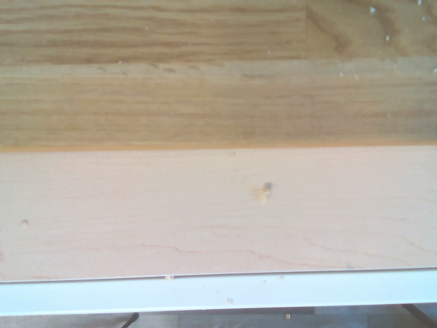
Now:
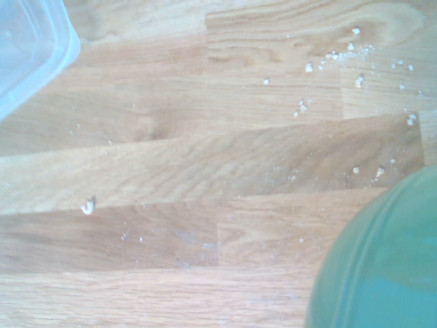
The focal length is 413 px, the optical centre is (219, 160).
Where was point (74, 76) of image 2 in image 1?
out of view
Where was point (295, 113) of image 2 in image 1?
out of view
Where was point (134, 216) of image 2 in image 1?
out of view
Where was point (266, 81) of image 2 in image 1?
out of view
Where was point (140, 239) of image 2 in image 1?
out of view
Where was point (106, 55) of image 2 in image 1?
out of view
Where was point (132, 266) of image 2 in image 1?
out of view
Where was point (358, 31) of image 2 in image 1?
out of view
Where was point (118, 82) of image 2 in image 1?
out of view
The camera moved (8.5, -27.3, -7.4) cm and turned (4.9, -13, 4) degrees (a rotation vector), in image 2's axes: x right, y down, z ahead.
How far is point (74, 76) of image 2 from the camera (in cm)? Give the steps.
Match in image 1: out of view, so can't triangulate
Estimated depth ≈ 35.0 cm
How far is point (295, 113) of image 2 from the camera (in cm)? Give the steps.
Match in image 1: out of view, so can't triangulate
Estimated depth ≈ 30.3 cm
